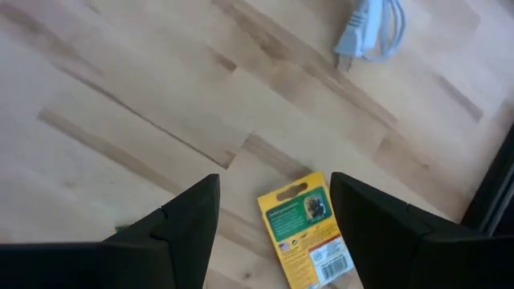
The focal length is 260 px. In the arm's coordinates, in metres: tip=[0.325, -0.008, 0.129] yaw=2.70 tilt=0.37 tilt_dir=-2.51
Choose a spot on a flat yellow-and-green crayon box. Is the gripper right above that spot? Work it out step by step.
Flat yellow-and-green crayon box: at (309, 229)
Going straight down, the gripper lands at: (240, 158)
Offset right in the picture: about 0.067 m
Offset up in the picture: about -0.070 m
Picture right, in the arm's axes = (cos(yaw), sin(yaw)) = (cos(2.70), sin(2.70)) = (-0.904, 0.427)
Picture up, in the arm's axes = (-sin(yaw), cos(yaw)) = (-0.427, -0.904)
Move = offset right * picture right + offset up * picture up = 0.067 * (-0.904, 0.427) + (-0.070) * (-0.427, -0.904) = (-0.031, 0.092) m
Goal = tip + move = (0.325, -0.008) + (-0.031, 0.092) = (0.294, 0.084) m
Length of the move = sqrt((-0.031)^2 + 0.092^2) = 0.097 m
Lined up (within 0.02 m)? 0.097 >= 0.02, so no
